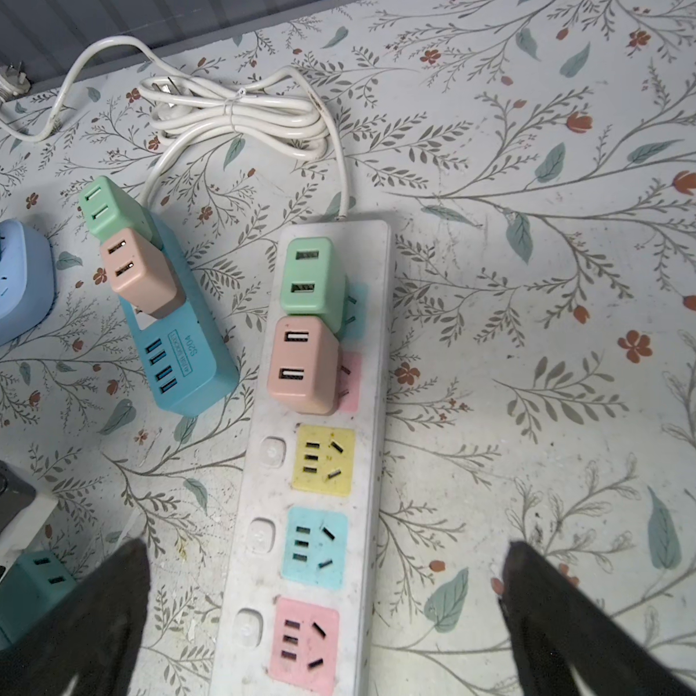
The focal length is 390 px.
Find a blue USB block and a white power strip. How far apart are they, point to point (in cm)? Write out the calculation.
Blue USB block: at (16, 286), depth ≈ 32.7 cm
White power strip: at (294, 629), depth ≈ 19.8 cm
Gap in the image plane ≈ 30.2 cm
Depth gap = 32.7 - 19.8 = 12.9 cm
Distance = sqrt(gap in the image plane^2 + depth gap^2) = sqrt(30.2^2 + 12.9^2) = 32.8 cm
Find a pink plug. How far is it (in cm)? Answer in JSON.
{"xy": [140, 269], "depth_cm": 23.5}
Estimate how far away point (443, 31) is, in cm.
32.2
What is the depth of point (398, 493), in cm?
23.2
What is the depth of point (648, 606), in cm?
18.8
